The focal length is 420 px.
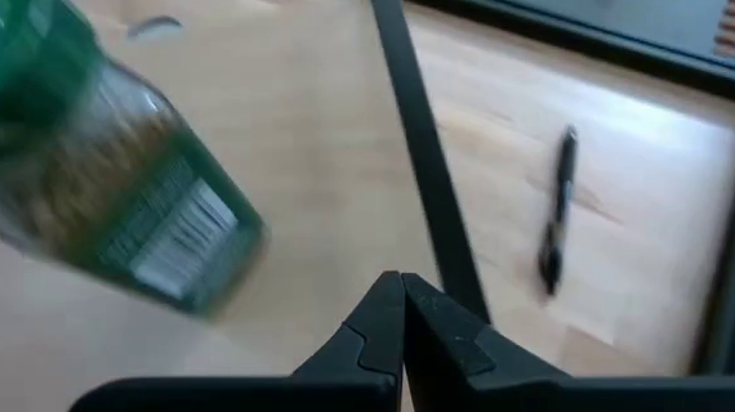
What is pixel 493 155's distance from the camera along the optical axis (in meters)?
0.34

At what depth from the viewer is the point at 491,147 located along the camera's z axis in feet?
1.11

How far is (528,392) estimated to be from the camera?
0.04 m

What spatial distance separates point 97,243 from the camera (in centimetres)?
16.8

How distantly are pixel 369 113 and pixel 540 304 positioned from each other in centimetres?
20.4

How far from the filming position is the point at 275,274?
0.31m

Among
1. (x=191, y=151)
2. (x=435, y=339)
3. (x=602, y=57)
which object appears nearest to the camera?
(x=435, y=339)

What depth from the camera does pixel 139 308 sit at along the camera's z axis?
1.002ft

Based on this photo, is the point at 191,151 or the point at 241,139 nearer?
the point at 191,151

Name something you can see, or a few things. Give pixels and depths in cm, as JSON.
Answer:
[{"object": "black bar", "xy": [426, 159], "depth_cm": 33.9}]

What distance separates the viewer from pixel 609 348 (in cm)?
26.8

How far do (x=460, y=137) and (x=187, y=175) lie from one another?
225 millimetres

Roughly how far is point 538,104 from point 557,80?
3.2 cm

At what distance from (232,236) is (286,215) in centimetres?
7.7

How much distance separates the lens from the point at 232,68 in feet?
1.31

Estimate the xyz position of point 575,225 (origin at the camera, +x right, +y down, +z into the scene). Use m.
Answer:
(0.152, 0.015, 0.305)

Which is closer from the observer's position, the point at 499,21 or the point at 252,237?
the point at 252,237

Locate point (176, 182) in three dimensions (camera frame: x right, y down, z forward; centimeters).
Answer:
(-8.7, -1.1, 18.9)
